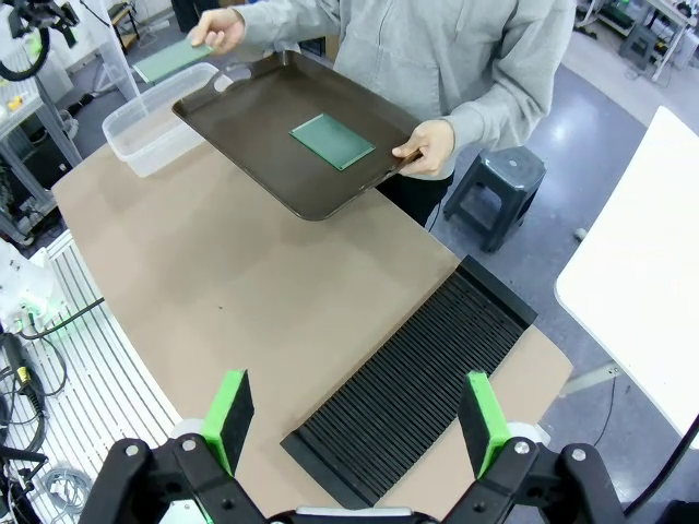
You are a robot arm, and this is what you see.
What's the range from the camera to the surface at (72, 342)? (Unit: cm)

~79.5 centimetres

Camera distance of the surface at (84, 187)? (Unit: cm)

~82.9 centimetres

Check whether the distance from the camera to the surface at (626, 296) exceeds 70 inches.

No

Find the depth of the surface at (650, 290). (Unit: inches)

~29.2 inches

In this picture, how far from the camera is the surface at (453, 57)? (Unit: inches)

~24.4 inches

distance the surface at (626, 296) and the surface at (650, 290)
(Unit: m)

~0.091 metres

